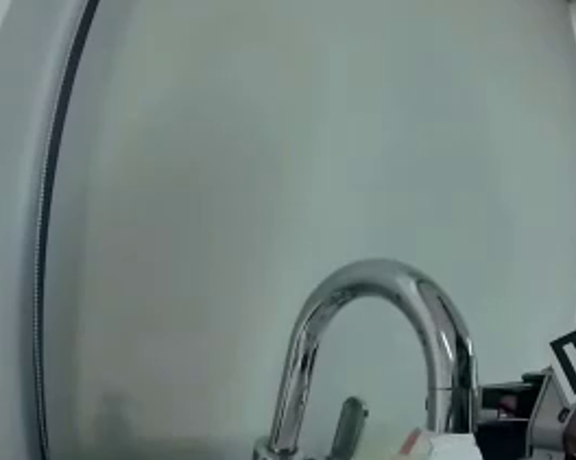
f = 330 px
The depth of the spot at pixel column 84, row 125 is 38.1 centimeters.
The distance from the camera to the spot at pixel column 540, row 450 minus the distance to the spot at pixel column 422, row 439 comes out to -11.4 centimeters.
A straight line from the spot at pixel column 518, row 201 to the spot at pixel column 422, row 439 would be 74.3 centimeters long.
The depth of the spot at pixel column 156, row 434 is 35.6 centimeters.
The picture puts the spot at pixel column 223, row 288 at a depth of 42.8 centimeters.
